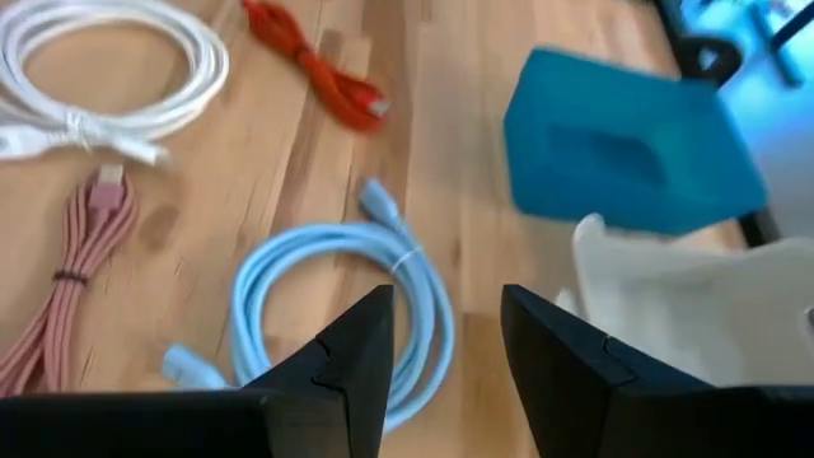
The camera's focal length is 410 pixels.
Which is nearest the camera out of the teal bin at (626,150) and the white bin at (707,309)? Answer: the white bin
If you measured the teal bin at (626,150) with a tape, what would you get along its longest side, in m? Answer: approximately 0.193 m
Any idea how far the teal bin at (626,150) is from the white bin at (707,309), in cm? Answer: approximately 15.6 cm
